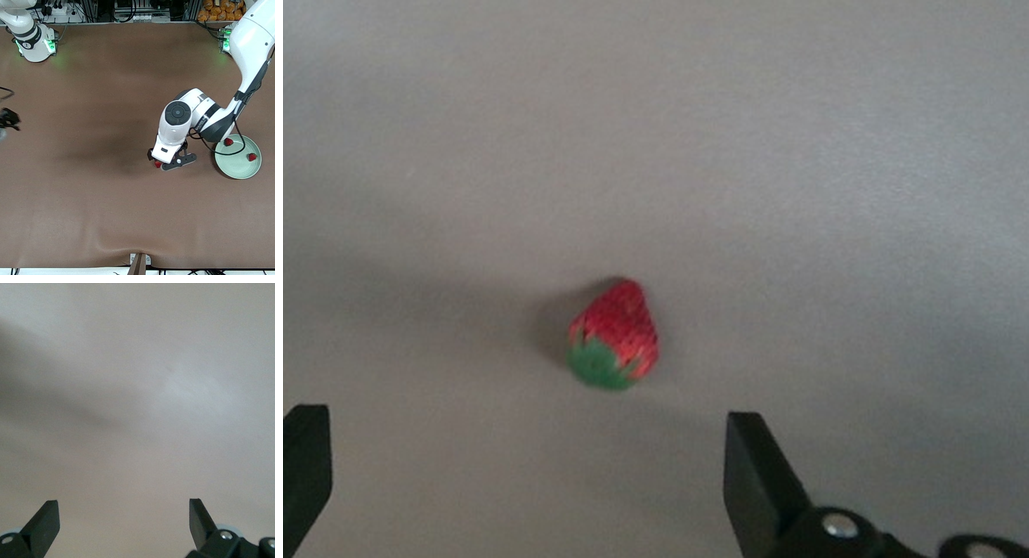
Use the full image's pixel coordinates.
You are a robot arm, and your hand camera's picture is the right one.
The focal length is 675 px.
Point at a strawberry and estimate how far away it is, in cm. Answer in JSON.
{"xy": [612, 334], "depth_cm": 21.7}
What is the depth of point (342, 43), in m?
0.23
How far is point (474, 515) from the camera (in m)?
0.25
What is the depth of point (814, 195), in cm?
23.9
